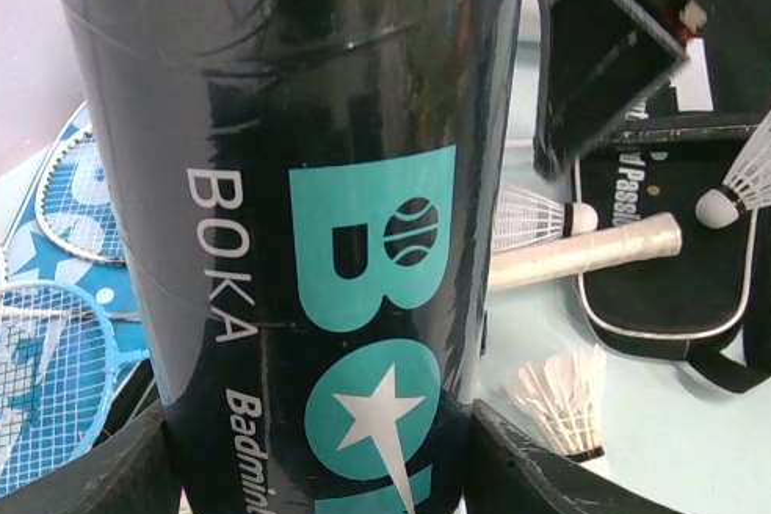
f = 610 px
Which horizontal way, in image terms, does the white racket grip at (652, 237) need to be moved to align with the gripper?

left

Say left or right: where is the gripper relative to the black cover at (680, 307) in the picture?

left

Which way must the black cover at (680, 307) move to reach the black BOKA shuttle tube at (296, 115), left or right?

left

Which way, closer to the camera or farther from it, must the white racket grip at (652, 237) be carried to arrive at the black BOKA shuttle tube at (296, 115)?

closer

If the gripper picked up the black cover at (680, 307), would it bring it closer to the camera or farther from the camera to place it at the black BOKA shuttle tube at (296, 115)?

closer

